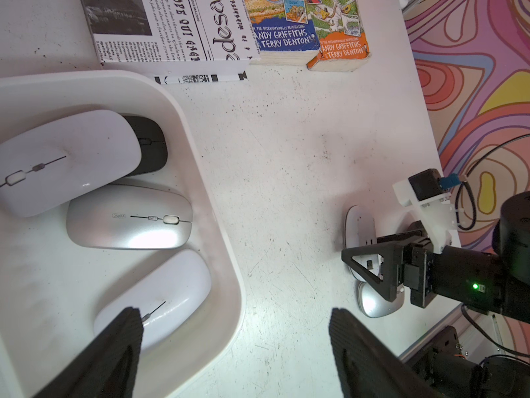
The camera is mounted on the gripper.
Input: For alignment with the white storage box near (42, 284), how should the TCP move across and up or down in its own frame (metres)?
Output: Left: 0.174m, down: 0.063m.
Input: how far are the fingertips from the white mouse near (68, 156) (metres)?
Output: 0.185m.
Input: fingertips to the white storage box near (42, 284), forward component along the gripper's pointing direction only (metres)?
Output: 0.077m.
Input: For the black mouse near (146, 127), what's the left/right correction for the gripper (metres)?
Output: Left: 0.101m.
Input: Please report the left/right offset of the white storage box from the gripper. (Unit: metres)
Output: Left: 0.174m.
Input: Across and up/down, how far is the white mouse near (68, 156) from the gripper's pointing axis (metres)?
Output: Left: 0.142m, up: 0.033m.
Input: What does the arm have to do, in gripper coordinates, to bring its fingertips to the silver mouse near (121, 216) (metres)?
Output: Left: 0.113m, down: 0.022m, forward: 0.114m.
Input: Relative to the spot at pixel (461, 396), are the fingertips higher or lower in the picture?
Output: Higher.
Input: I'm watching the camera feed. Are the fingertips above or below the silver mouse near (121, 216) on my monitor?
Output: Below.
